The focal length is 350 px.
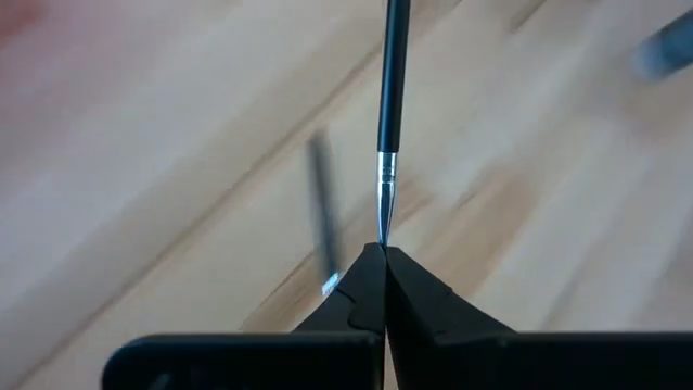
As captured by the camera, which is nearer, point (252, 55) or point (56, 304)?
point (56, 304)

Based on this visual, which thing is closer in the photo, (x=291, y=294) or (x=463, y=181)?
(x=291, y=294)

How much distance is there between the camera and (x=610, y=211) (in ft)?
0.76

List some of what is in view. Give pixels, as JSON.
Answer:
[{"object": "thin dark paintbrush", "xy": [394, 75]}]

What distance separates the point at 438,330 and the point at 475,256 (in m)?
0.16

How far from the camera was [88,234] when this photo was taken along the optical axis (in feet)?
0.58

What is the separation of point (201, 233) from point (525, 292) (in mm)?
190

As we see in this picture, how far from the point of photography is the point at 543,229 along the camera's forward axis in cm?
22.0

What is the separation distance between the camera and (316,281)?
19.0 cm

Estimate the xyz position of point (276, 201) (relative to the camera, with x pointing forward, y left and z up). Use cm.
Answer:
(19.5, 3.9, -0.4)

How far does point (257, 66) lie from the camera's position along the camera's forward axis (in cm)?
20.9

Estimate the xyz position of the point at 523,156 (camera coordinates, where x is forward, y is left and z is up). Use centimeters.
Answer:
(22.8, -11.6, 2.5)

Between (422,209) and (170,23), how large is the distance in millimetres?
183

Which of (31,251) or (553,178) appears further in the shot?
(553,178)

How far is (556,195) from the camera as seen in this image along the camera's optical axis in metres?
0.23

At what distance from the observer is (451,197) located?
0.21 metres

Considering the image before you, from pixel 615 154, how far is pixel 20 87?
364 millimetres

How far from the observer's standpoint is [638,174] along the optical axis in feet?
0.79
